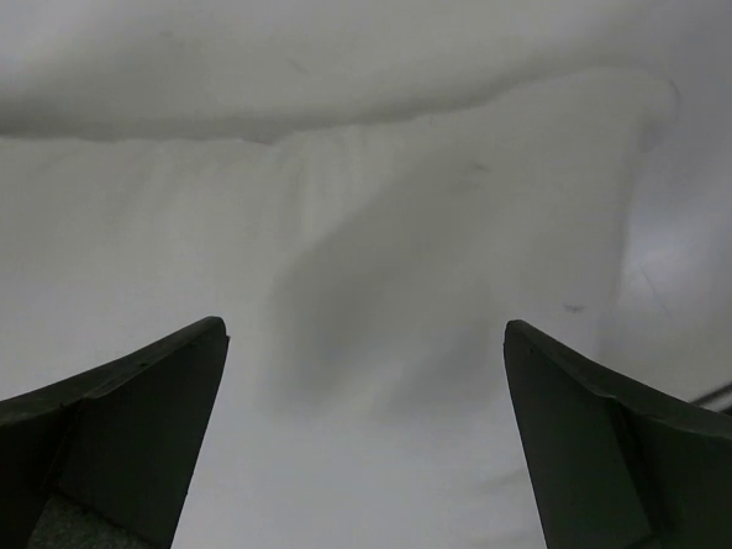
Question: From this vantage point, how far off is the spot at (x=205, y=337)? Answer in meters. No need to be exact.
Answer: I'd say 0.13m.

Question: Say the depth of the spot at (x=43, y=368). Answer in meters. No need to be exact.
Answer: About 0.22m from the camera.

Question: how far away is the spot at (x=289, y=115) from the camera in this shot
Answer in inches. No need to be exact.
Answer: It's 13in away.

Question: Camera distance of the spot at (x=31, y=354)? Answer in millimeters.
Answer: I'd say 221mm.

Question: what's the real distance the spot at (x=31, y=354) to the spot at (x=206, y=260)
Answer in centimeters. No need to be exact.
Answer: Roughly 9cm in a straight line.

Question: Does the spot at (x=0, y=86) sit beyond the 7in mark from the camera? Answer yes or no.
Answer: yes

